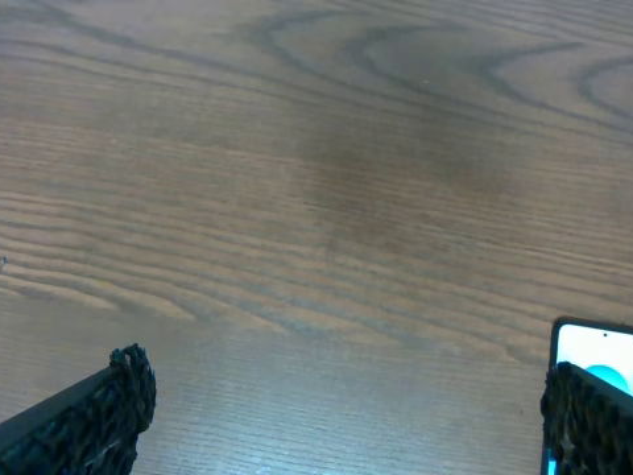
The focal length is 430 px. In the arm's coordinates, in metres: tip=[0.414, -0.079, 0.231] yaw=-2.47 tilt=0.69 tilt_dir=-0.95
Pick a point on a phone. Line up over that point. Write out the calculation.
Phone: at (604, 347)
Where the gripper would land: (331, 354)
Error right in the picture ≈ 0.206 m
Error up in the picture ≈ 0.007 m
Picture right, in the arm's axes = (cos(yaw), sin(yaw)) = (cos(-2.47), sin(-2.47)) = (-0.783, -0.622)
Picture up, in the arm's axes = (-sin(yaw), cos(yaw)) = (0.622, -0.783)
Move = error right × picture right + error up × picture up = 0.206 × (-0.783, -0.622) + 0.007 × (0.622, -0.783) = (-0.157, -0.134) m
Target = tip + move = (0.414, -0.079) + (-0.157, -0.134) = (0.257, -0.213) m
Length of the move = √((-0.157)² + (-0.134)²) = 0.206 m
Lined up to begin with (within 0.02 m)? 0.206 ≥ 0.02, so no
